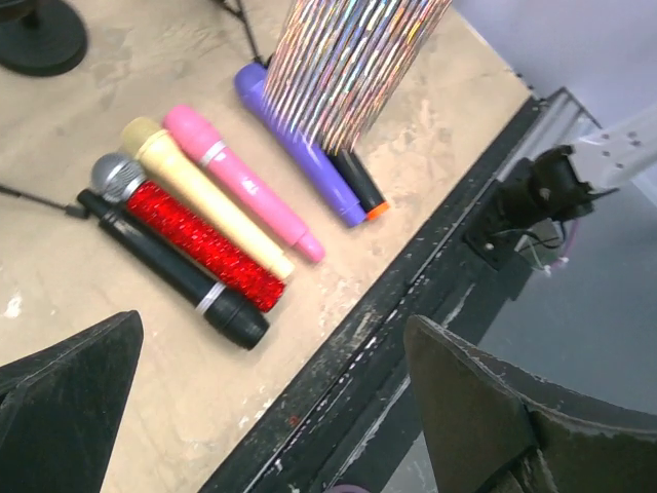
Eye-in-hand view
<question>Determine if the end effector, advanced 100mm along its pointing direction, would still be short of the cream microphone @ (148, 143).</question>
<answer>Yes.</answer>
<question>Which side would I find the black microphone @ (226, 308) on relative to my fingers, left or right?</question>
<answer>left</answer>
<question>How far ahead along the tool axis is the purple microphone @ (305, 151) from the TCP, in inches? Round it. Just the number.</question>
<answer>14</answer>
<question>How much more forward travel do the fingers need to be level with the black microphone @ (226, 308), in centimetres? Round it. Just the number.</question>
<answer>17</answer>
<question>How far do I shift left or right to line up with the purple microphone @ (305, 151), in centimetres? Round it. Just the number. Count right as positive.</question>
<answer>2</answer>
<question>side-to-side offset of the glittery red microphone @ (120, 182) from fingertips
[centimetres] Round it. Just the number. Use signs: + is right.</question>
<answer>-16</answer>
